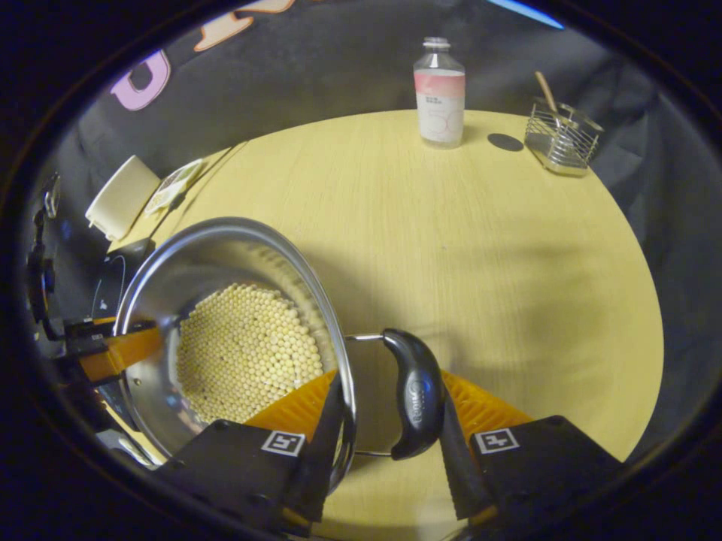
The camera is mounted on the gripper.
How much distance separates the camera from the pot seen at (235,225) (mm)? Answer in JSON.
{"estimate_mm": 169}
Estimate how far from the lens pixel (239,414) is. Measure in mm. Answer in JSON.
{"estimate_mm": 162}
